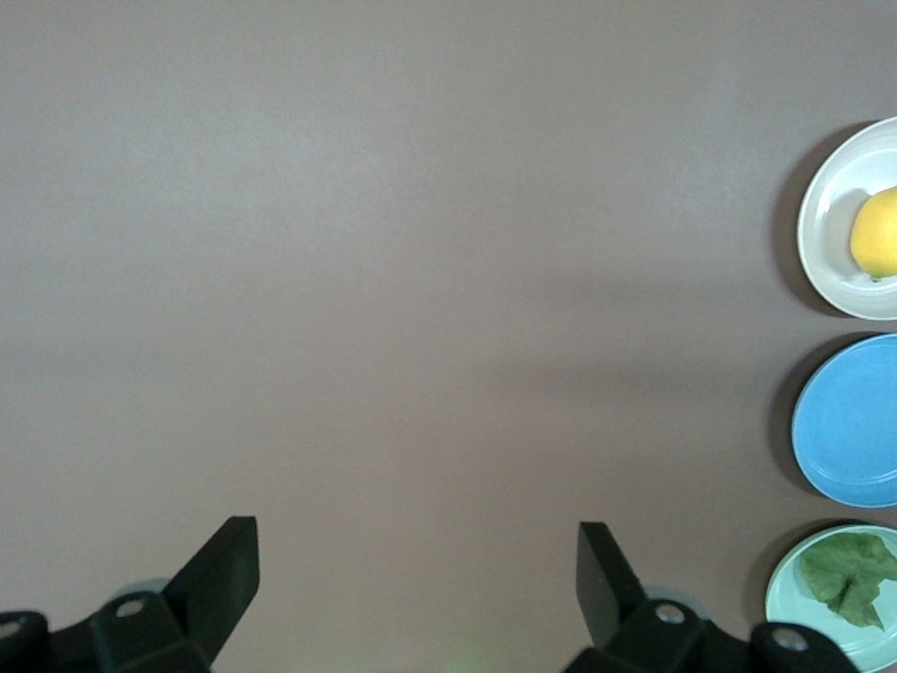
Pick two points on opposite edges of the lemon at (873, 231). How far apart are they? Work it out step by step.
True size ~ 8.1 cm
Opposite edges: (873, 195), (873, 278)
Size in the image = 278 - 195 = 83 px
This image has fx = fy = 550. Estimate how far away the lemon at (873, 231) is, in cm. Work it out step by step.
Distance = focal length * true size / size in the image = 550 * 8.1 / 83 = 53.7 cm
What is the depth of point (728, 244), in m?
0.56
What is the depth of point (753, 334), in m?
0.58
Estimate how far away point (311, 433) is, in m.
0.61
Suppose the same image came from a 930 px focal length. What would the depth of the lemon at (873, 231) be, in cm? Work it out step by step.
Distance = focal length * true size / size in the image = 930 * 8.1 / 83 = 90.8 cm
